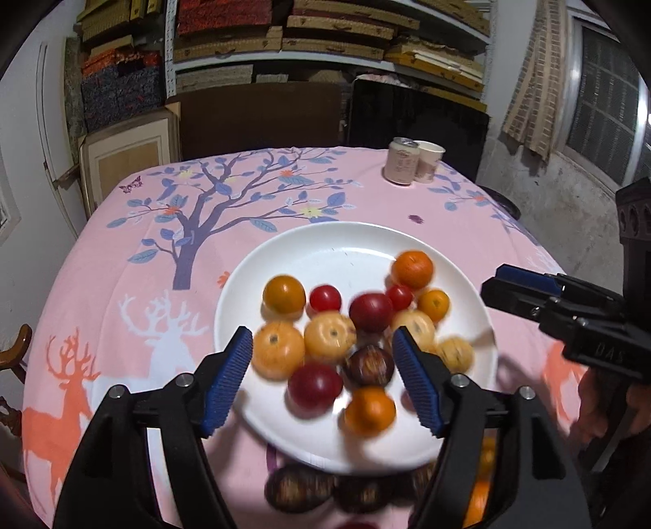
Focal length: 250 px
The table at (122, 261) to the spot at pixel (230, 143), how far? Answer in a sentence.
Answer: Measured in 3D, the distance from the table at (122, 261) to the spot at pixel (230, 143) is 105.9 centimetres.
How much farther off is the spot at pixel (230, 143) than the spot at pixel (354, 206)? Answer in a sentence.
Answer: The extra depth of the spot at pixel (230, 143) over the spot at pixel (354, 206) is 69.4 centimetres.
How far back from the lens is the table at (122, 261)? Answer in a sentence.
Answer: From the viewpoint of this photo, the table at (122, 261) is 25.8 centimetres away.
